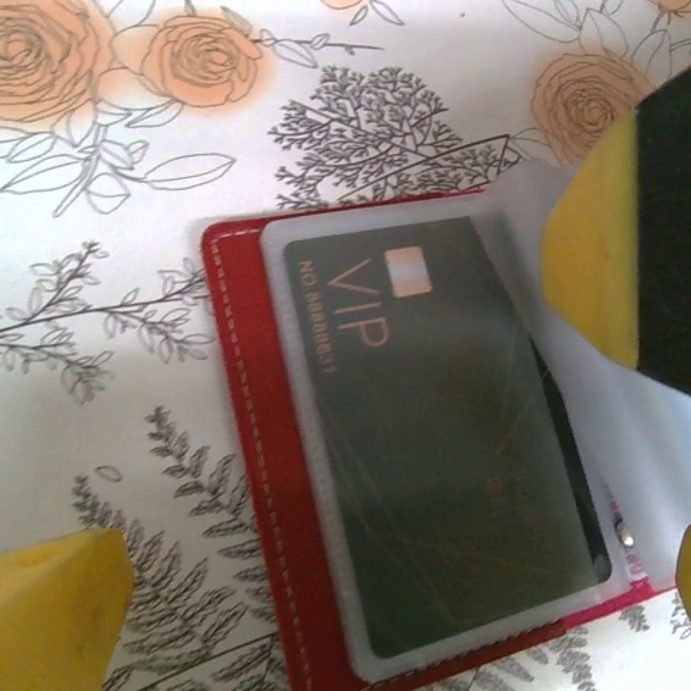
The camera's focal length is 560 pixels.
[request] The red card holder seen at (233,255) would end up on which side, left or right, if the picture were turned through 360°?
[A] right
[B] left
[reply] [B] left
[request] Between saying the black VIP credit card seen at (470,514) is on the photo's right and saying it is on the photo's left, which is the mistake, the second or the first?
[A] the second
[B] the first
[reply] [A] the second
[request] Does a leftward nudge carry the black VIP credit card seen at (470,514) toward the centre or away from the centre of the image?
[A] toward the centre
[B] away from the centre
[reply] [A] toward the centre
